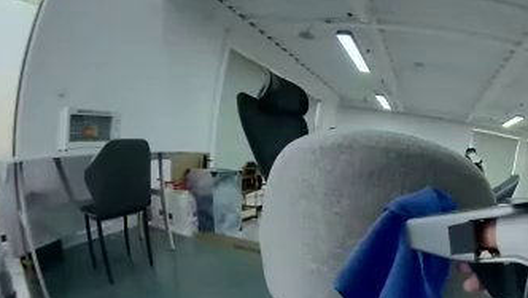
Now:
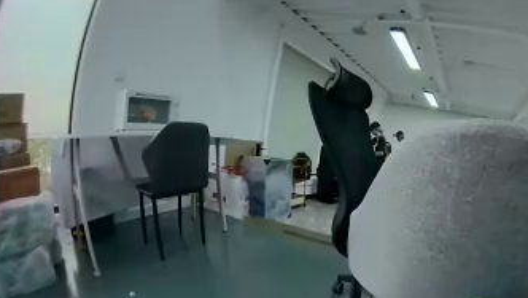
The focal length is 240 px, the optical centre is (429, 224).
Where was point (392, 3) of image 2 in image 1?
[338, 7]
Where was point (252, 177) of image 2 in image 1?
[199, 191]
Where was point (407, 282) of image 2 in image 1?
[306, 294]
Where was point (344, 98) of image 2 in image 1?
[276, 105]
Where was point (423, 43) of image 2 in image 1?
[372, 46]
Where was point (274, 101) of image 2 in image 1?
[220, 109]
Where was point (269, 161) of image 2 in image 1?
[216, 173]
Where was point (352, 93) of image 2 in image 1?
[283, 100]
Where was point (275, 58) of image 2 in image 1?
[221, 65]
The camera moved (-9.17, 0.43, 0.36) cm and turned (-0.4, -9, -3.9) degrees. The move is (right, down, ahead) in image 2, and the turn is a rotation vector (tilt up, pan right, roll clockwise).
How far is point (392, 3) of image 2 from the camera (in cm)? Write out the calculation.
Match in image 1: (338, 7)
Lens distortion: too large to triangulate
Depth ≈ 221.4 cm
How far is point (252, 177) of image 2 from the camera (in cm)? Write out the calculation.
Match in image 1: (199, 191)
Lens distortion: too large to triangulate
Depth ≈ 254.3 cm
